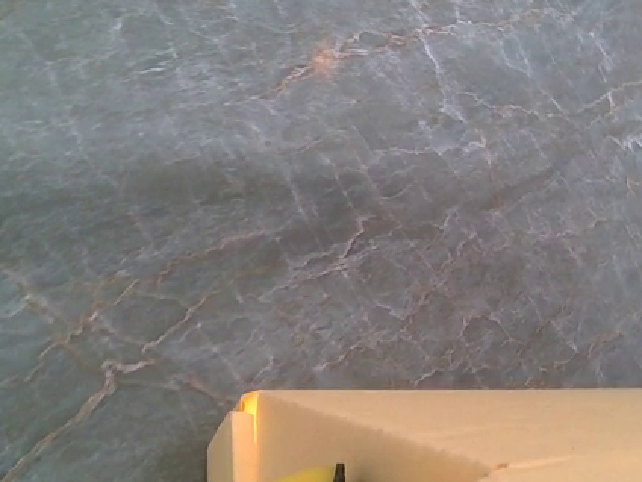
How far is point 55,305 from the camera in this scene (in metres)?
0.18

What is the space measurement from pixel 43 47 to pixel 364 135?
4.67 inches

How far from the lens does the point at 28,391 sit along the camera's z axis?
0.17 metres

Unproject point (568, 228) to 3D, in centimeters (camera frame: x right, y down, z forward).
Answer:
(12.4, -0.7, 29.0)

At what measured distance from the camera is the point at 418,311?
0.23 metres

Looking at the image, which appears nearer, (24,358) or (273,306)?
(24,358)

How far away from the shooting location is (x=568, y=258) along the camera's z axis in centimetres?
28.2

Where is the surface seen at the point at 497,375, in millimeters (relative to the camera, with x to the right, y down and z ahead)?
(73, 55, 237)

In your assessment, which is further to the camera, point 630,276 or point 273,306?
point 630,276

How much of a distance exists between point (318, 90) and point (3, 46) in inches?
4.34

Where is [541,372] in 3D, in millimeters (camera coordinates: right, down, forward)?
(96, 57, 249)

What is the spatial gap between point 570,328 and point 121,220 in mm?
198

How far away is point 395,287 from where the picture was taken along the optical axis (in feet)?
0.76

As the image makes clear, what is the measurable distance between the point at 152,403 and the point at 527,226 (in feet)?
0.61

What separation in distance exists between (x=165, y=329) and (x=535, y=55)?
25.6 centimetres

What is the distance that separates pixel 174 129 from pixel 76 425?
0.10 metres

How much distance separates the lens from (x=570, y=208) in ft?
0.97

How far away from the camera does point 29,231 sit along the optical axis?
0.591 ft

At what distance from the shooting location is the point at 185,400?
0.18 metres

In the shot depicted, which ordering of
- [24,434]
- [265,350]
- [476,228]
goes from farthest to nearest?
[476,228] > [265,350] > [24,434]

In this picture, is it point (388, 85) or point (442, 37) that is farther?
point (442, 37)

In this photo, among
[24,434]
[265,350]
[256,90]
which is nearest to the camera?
[24,434]

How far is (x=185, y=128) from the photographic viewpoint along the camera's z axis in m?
0.21
